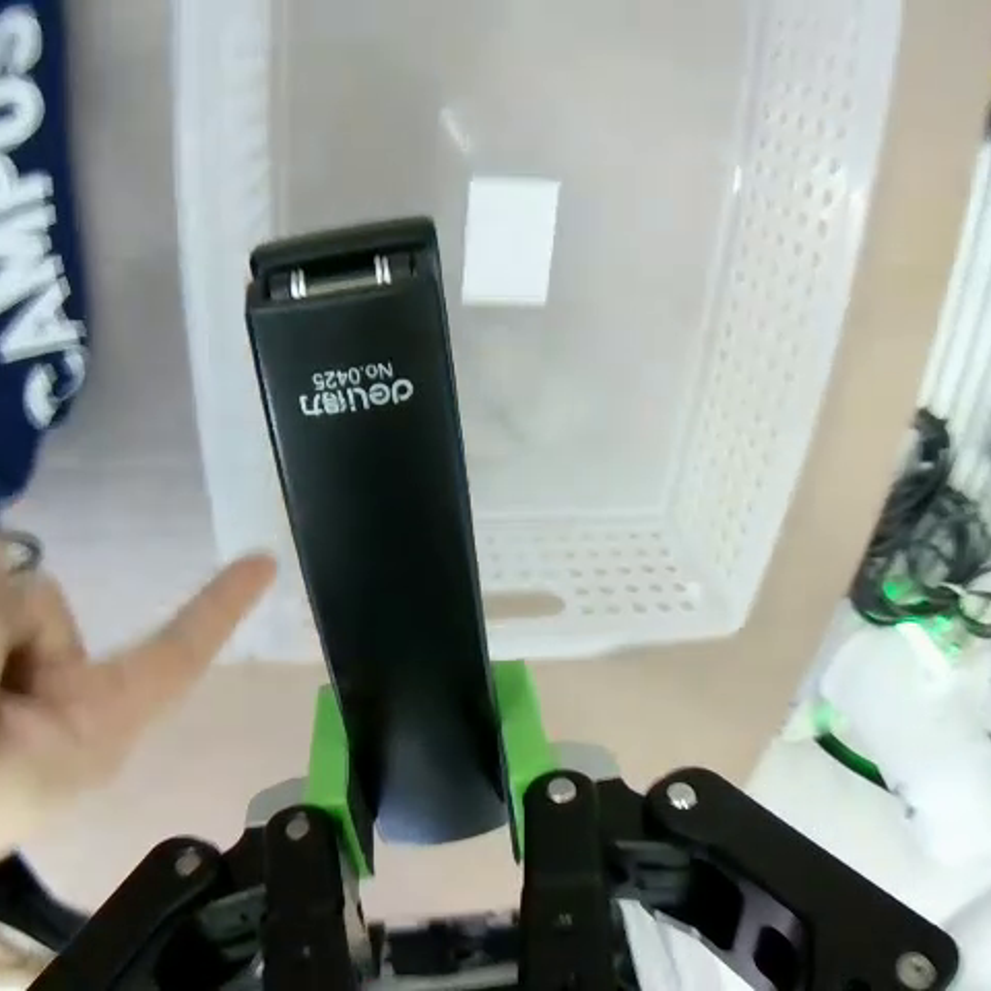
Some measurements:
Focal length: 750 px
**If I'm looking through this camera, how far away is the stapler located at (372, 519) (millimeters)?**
109 mm

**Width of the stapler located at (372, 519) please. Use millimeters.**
26 mm

